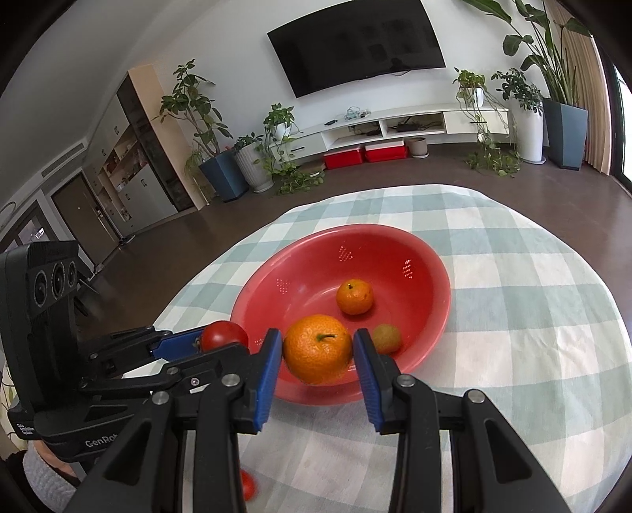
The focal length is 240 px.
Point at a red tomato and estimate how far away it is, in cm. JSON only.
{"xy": [218, 334], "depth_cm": 14.2}
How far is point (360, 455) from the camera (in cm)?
14.0
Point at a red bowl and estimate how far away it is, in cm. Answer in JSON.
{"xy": [297, 283], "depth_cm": 27.6}
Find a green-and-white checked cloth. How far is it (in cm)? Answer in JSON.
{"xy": [503, 349], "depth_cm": 15.4}
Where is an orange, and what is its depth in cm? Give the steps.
Pixel: (316, 344)
Edge pixels: (309, 315), (325, 382)
Apparent size = sqrt((325 - 309)^2 + (382 - 315)^2) = 69 px
True size: about 3.5 cm
Depth = focal length * true size / apparent size = 240 * 3.5 / 69 = 12.2 cm
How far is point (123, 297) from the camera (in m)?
1.930
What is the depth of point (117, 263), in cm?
307.4
